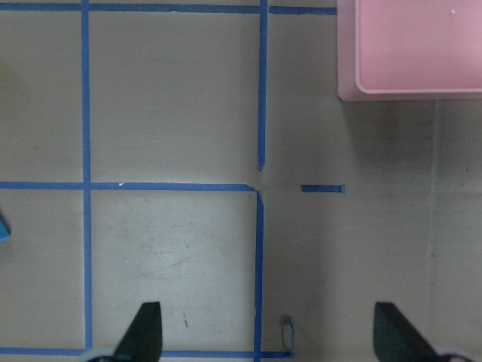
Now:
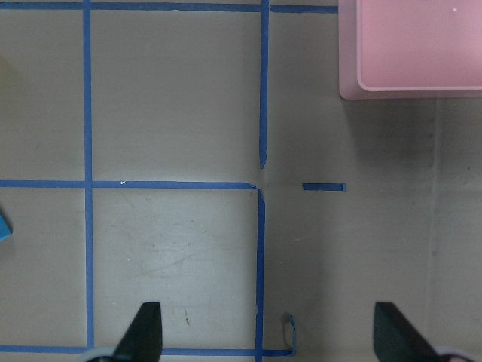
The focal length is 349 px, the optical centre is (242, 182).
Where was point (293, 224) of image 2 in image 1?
[292, 226]
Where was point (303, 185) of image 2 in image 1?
[302, 186]
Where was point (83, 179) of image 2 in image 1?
[81, 180]
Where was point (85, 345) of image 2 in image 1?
[83, 346]
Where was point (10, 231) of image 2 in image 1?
[8, 233]
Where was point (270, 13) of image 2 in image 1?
[269, 14]
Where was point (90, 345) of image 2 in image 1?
[89, 346]
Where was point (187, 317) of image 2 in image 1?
[185, 319]
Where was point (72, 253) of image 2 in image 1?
[71, 255]
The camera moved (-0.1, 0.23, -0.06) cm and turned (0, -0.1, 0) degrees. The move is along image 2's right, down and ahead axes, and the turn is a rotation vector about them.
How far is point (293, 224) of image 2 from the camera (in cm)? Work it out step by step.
In image 1: (292, 226)
Lens distortion: small
Without the rotation = (292, 226) rotated by (0, 0.1, 0) degrees = (293, 226)
Disparity in y = 226 - 224 = 2 px, too small to triangulate
Depth by eye ≈ 48.7 cm
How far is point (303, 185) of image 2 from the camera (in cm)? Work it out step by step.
In image 1: (302, 186)
Lens distortion: small
Without the rotation = (302, 186) rotated by (0, 0.1, 0) degrees = (303, 186)
Disparity in y = 186 - 185 = 1 px, too small to triangulate
Depth by eye ≈ 48.4 cm
